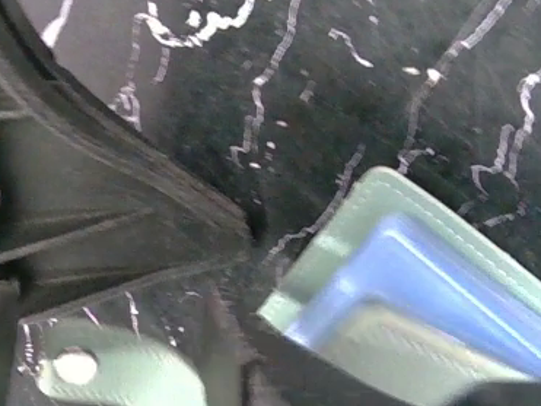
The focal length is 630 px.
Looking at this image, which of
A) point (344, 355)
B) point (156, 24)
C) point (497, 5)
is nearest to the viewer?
point (497, 5)

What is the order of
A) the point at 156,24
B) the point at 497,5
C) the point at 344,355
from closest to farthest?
1. the point at 497,5
2. the point at 344,355
3. the point at 156,24

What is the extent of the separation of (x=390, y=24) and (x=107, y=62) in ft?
0.340

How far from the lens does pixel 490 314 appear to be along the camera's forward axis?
16.1 centimetres

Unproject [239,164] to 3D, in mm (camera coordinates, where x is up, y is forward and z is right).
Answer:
(12, 201, -10)

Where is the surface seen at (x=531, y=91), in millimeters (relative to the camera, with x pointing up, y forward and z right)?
(24, 152, 55)

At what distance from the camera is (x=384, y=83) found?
0.557 ft

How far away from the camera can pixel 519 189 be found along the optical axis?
0.159 m

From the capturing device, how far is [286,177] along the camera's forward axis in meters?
0.193

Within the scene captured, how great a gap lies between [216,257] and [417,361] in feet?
0.209

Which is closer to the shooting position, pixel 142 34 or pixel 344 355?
pixel 344 355

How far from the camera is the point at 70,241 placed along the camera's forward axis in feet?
0.575

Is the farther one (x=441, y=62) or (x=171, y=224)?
(x=171, y=224)

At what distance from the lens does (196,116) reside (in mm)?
205

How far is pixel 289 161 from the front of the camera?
19.1cm

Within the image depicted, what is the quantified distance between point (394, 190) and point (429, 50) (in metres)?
0.034

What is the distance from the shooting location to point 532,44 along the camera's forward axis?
0.491 ft

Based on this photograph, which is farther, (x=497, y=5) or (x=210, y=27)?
(x=210, y=27)

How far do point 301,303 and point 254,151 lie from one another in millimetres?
48

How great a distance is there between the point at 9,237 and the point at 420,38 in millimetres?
116

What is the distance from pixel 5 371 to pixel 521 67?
0.426ft

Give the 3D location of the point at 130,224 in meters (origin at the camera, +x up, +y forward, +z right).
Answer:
(-0.006, 0.179, -0.041)

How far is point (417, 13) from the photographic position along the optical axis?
6.31 inches
